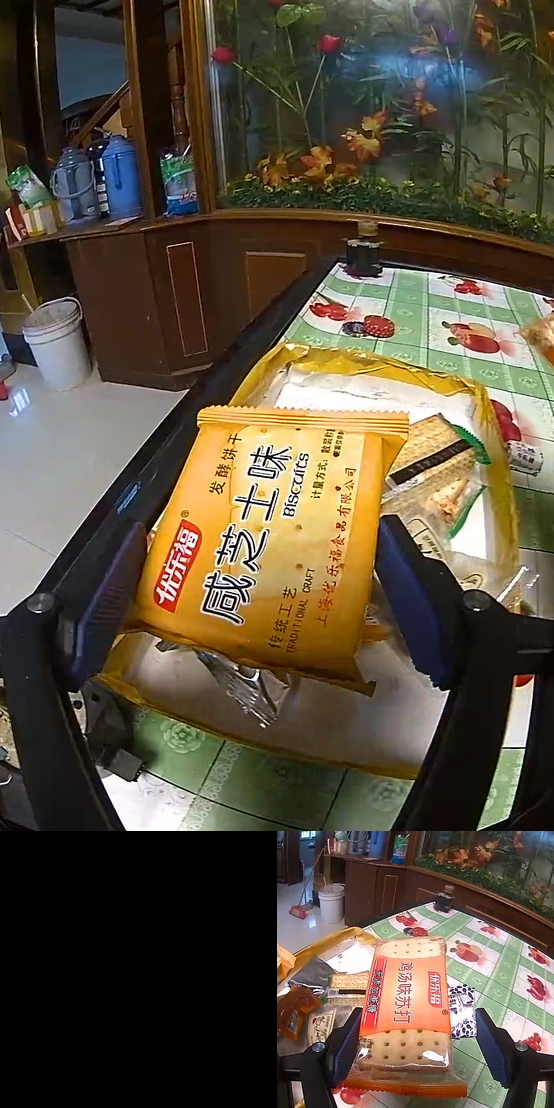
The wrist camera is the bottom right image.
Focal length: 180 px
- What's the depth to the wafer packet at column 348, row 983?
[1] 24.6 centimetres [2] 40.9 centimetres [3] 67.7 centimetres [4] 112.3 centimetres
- 1
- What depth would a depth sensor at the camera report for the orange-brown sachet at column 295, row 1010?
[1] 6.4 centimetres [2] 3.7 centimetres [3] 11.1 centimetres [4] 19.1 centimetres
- 4
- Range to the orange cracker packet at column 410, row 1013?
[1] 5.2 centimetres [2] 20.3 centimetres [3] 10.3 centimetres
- 3
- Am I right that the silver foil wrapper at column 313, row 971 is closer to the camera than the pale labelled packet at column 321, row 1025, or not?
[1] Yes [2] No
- 2
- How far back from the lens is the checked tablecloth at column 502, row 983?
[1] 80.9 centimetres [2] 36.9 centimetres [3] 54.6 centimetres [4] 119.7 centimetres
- 2
